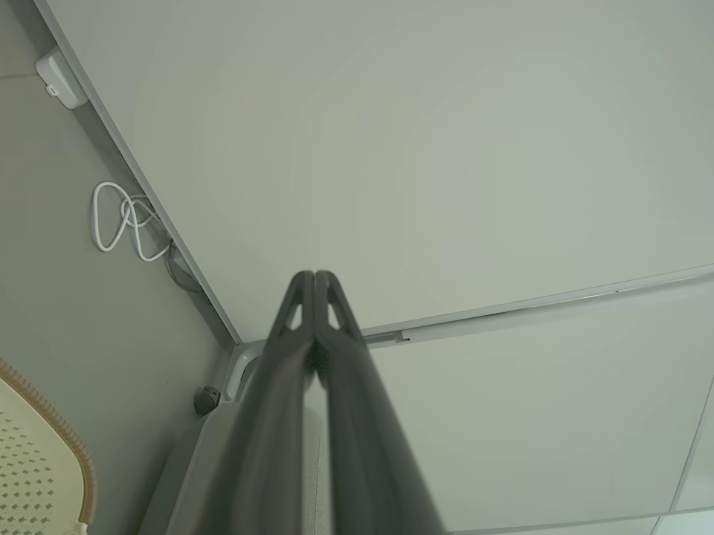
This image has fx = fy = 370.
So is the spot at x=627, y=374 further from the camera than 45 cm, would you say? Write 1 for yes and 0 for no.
1
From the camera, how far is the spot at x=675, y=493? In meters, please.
1.244 m.
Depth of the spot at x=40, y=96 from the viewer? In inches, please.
22.1 in.
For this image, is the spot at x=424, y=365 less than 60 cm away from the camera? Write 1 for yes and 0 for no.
0
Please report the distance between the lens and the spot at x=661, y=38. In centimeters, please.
56.5 cm.
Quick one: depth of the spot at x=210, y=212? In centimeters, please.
73.7 cm.
